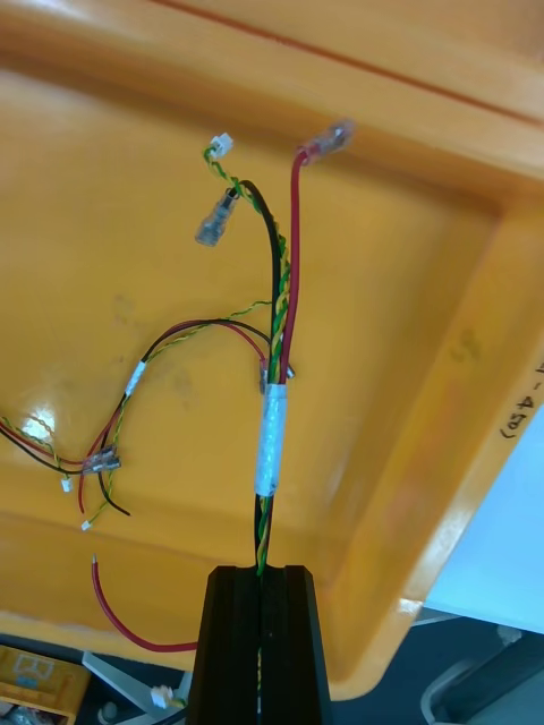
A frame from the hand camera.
1. Is the spot at pixel <215, 423> more distant from the camera than 0.6 metres? Yes or no?
no
2. Give the depth of the spot at pixel <36, 235> relative to the camera.
0.226 metres
3. Now find how far the spot at pixel <353, 320> is from the spot at pixel <200, 77>.
0.138 metres
